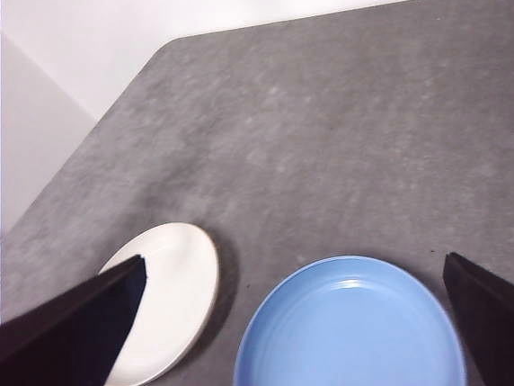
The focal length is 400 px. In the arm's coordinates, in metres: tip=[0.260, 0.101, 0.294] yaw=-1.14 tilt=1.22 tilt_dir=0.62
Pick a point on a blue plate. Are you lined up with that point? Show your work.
Blue plate: at (350, 324)
Going straight down, the gripper lands: below the image
Error right in the image ~ -0.069 m
Error up in the image ~ 0.108 m
Image right, in the arm's axes = (cos(yaw), sin(yaw)) = (cos(-1.14), sin(-1.14)) = (0.418, -0.909)
Image up, in the arm's axes = (-sin(yaw), cos(yaw)) = (0.909, 0.418)
Move = error right * image right + error up * image up = -0.069 * (0.418, -0.909) + 0.108 * (0.909, 0.418) = (0.069, 0.108) m
Target = tip + move = (0.260, 0.101) + (0.069, 0.108) = (0.329, 0.209) m
Length of the move = sqrt(0.069**2 + 0.108**2) = 0.128 m
Lined up (within 0.02 m)? 0.128 >= 0.02, so no
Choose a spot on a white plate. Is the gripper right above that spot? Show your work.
White plate: at (171, 298)
Going straight down, the gripper lands: below the image
Error right in the image ~ -0.283 m
Error up in the image ~ 0.175 m
Image right, in the arm's axes = (cos(yaw), sin(yaw)) = (cos(-1.14), sin(-1.14)) = (0.418, -0.909)
Image up, in the arm's axes = (-sin(yaw), cos(yaw)) = (0.909, 0.418)
Move = error right * image right + error up * image up = -0.283 * (0.418, -0.909) + 0.175 * (0.909, 0.418) = (0.041, 0.330) m
Target = tip + move = (0.260, 0.101) + (0.041, 0.330) = (0.301, 0.431) m
Length of the move = sqrt(0.041**2 + 0.330**2) = 0.333 m
Lined up (within 0.02 m)? 0.333 >= 0.02, so no
